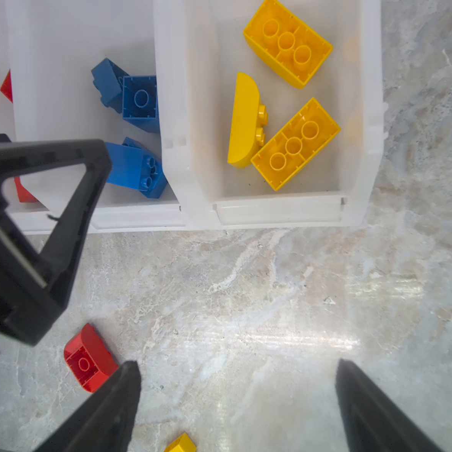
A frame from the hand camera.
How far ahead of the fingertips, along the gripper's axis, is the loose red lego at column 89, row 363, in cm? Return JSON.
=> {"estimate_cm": 11.6}
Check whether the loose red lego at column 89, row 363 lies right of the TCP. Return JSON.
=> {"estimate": false}
